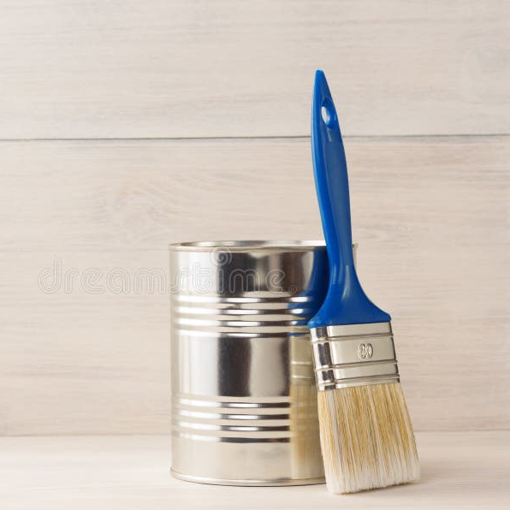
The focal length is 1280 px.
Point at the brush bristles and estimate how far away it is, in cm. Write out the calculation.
Location: (366, 438)
Endpoints: (353, 387), (378, 487)
Span in pixels = √((378 - 353)² + (487 - 387)²) = 103 px
Physical span ≈ 5.7 cm
Depth = focal length × physical span / span in pixels = 1280 × 5.7 / 103 = 70.8 cm
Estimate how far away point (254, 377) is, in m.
0.71
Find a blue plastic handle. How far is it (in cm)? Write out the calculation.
Location: (336, 217)
Endpoints: (318, 71), (349, 323)
Span in pixels = √((349 - 318)² + (323 - 71)²) = 254 px
Physical span ≈ 14.2 cm
Depth = focal length × physical span / span in pixels = 1280 × 14.2 / 254 = 71.6 cm
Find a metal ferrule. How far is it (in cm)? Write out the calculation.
Location: (353, 355)
Endpoints: (313, 357), (395, 354)
Span in pixels = √((395 - 313)² + (357 - 354)²) = 82 px
Physical span ≈ 4.5 cm
Depth = focal length × physical span / span in pixels = 1280 × 4.5 / 82 = 70.2 cm
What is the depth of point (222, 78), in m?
0.86
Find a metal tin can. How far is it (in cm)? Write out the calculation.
Location: (246, 361)
Endpoints: (244, 484), (246, 241)
Span in pixels = √((246 - 244)² + (484 - 241)²) = 243 px
Physical span ≈ 13.7 cm
Depth = focal length × physical span / span in pixels = 1280 × 13.7 / 243 = 72.2 cm
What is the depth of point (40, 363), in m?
0.86
